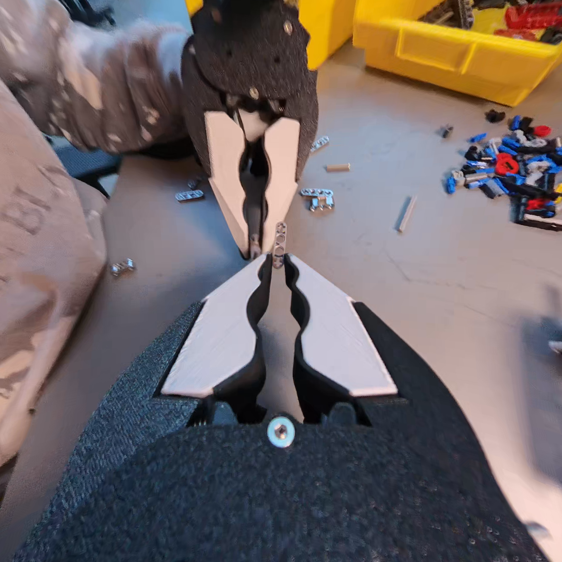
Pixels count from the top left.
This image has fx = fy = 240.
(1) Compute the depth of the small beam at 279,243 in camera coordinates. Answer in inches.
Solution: 6.1 in
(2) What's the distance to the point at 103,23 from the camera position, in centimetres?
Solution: 266.7 cm
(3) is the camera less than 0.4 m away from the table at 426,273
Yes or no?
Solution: yes
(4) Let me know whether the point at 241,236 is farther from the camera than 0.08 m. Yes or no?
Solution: yes
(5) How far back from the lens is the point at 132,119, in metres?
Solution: 0.266 m
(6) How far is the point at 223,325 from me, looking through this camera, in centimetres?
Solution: 8.5 cm
